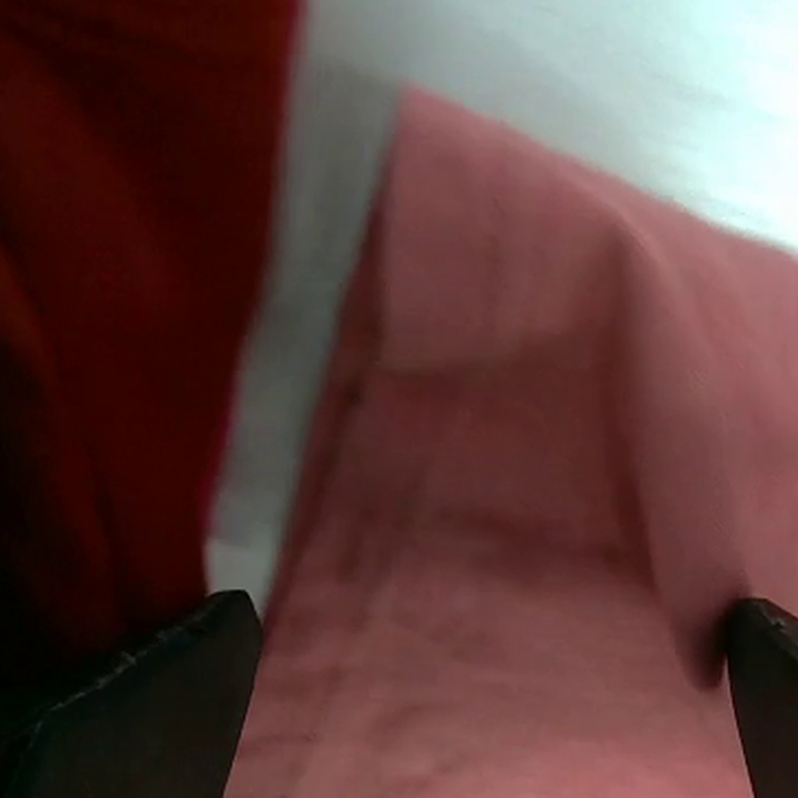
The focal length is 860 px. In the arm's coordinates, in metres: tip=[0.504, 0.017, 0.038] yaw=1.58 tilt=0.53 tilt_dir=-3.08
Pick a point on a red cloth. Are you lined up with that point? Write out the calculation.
Red cloth: at (75, 139)
Going straight down, the gripper lands at: (494, 574)
Error right in the image ~ -0.048 m
Error up in the image ~ 0.075 m
Image right, in the arm's axes = (cos(yaw), sin(yaw)) = (cos(1.58), sin(1.58)) = (-0.009, 1.000)
Image up, in the arm's axes = (-sin(yaw), cos(yaw)) = (-1.000, -0.009)
Move = error right * image right + error up * image up = -0.048 * (-0.009, 1.000) + 0.075 * (-1.000, -0.009) = (-0.075, -0.049) m
Target = tip + move = (0.504, 0.017) + (-0.075, -0.049) = (0.429, -0.032) m
Length of the move = sqrt((-0.075)**2 + (-0.049)**2) = 0.090 m
Lined up (within 0.02 m)? 0.090 >= 0.02, so no
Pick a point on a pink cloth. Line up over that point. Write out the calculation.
Pink cloth: at (625, 422)
Going straight down, the gripper lands at: (494, 574)
Error right in the image ~ 0.024 m
Error up in the image ~ 0.032 m
Image right, in the arm's axes = (cos(yaw), sin(yaw)) = (cos(1.58), sin(1.58)) = (-0.009, 1.000)
Image up, in the arm's axes = (-sin(yaw), cos(yaw)) = (-1.000, -0.009)
Move = error right * image right + error up * image up = 0.024 * (-0.009, 1.000) + 0.032 * (-1.000, -0.009) = (-0.032, 0.024) m
Target = tip + move = (0.504, 0.017) + (-0.032, 0.024) = (0.472, 0.041) m
Length of the move = sqrt((-0.032)**2 + 0.024**2) = 0.040 m
Lined up to begin with (within 0.02 m)? 0.040 >= 0.02, so no
